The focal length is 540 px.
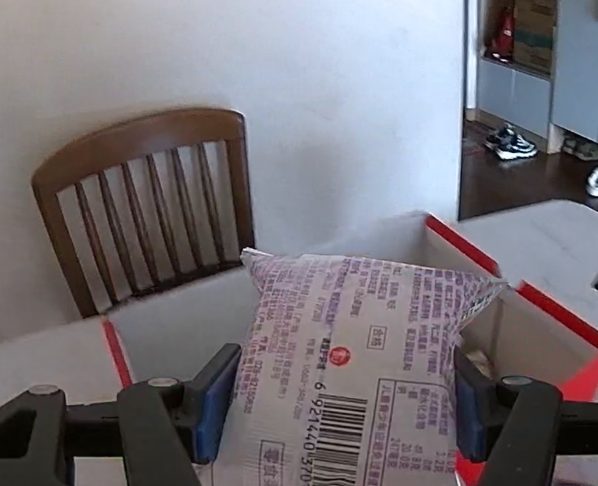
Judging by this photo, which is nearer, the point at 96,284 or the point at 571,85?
the point at 96,284

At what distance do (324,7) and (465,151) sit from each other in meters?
1.824

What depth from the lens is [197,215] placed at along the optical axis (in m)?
1.175

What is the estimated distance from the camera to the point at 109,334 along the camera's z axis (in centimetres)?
35.6

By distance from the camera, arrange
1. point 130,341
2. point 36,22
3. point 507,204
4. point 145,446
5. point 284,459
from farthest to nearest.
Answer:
point 507,204
point 36,22
point 130,341
point 284,459
point 145,446

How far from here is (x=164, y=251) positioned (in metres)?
1.171

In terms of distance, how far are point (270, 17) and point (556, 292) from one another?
0.839m

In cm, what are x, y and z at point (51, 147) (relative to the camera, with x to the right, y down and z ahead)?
(-51.5, -19.3, 103.4)

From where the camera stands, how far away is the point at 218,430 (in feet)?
0.369

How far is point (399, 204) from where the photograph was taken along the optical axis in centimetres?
143.2

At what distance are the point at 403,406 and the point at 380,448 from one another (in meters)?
0.010

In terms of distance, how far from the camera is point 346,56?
46.61 inches

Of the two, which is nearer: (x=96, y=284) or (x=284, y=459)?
(x=284, y=459)

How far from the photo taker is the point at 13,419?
8.4 cm

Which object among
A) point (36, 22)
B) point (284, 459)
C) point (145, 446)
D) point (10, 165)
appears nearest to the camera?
point (145, 446)

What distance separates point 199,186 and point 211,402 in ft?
3.521

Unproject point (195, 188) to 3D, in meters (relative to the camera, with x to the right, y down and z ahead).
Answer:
(-0.223, -0.115, 1.152)

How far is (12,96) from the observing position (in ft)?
3.131

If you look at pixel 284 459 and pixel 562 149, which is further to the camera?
pixel 562 149

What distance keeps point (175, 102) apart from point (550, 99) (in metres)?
2.138

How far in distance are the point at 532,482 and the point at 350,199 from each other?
1315mm

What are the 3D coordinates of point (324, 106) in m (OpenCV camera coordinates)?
(0.057, -0.312, 1.222)

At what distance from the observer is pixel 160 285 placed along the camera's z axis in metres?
1.171
